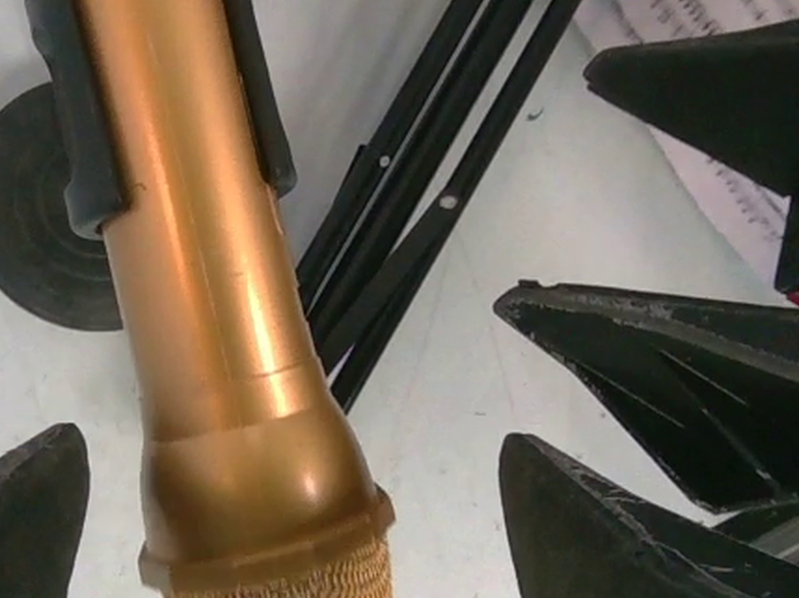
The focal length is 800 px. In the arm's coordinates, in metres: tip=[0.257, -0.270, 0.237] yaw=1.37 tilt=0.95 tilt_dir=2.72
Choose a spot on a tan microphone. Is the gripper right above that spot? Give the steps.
Tan microphone: at (267, 509)
Spot straight below the gripper: (288, 450)
Gap right in the picture ≈ -0.006 m
Gap up in the picture ≈ -0.008 m
Picture right, in the arm's axes = (cos(yaw), sin(yaw)) = (cos(1.37), sin(1.37)) = (0.199, 0.980)
Picture up, in the arm's axes = (-sin(yaw), cos(yaw)) = (-0.980, 0.199)
Move = gap right * picture right + gap up * picture up = -0.006 * (0.199, 0.980) + (-0.008) * (-0.980, 0.199) = (0.007, -0.007) m
Goal = tip + move = (0.257, -0.270) + (0.007, -0.007) = (0.264, -0.277) m
Distance to move = sqrt(0.007^2 + (-0.007)^2) = 0.010 m
Lined up (within 0.02 m)? 0.010 < 0.02, so yes
